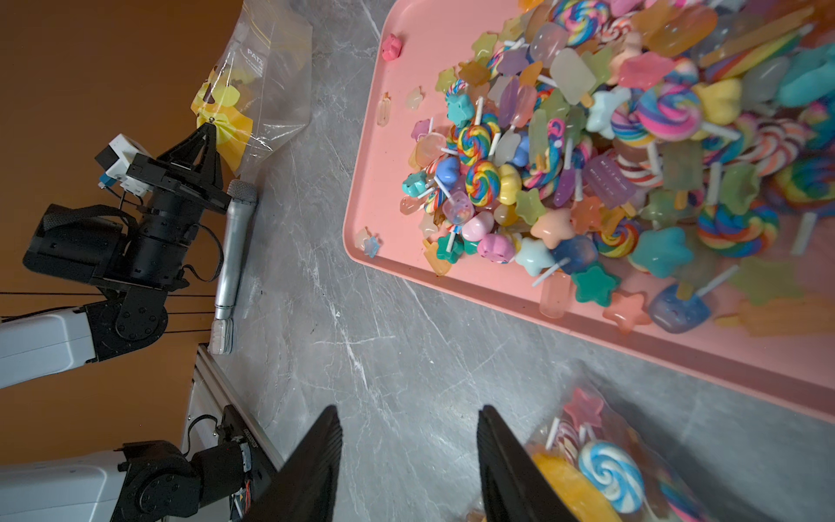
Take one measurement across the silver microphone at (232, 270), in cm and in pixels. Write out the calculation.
True span ≈ 28.5 cm
Edge pixels: (223, 353), (243, 181)
Apparent span = √((243 - 223)² + (353 - 181)²) = 173 px
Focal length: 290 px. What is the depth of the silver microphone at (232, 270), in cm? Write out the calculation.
Distance from the camera = focal length × true span / apparent span = 290 × 28.5 / 173 = 47.8 cm
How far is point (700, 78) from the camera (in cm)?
13.8
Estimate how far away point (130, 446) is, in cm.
34.8
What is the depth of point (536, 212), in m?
0.18
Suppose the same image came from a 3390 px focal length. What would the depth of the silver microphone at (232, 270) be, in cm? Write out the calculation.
Distance from the camera = focal length × true span / apparent span = 3390 × 28.5 / 173 = 558.5 cm
